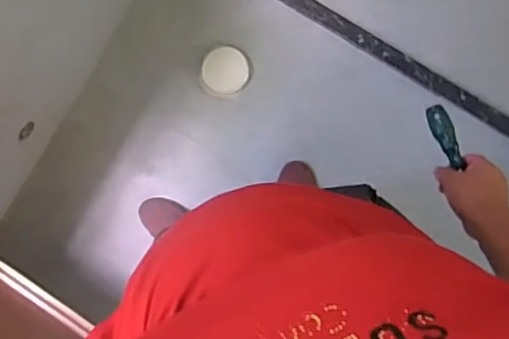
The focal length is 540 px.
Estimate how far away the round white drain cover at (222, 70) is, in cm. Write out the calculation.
Endpoints: (200, 70), (251, 70)
Physical span ≈ 12.5 cm
Span in the image = 251 - 200 = 51 px
Distance from the camera = focal length × physical span / span in the image = 540 × 12.5 / 51 = 132.4 cm
